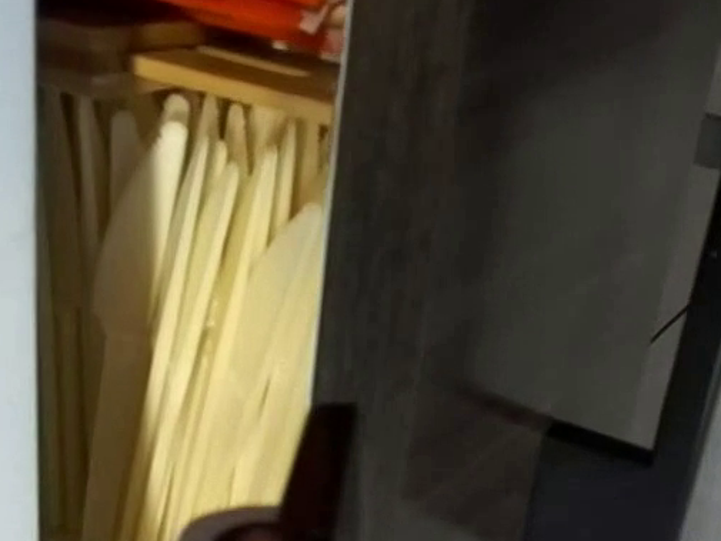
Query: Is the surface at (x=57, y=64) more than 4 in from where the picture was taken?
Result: yes
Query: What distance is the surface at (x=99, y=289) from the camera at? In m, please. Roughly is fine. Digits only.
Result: 0.29
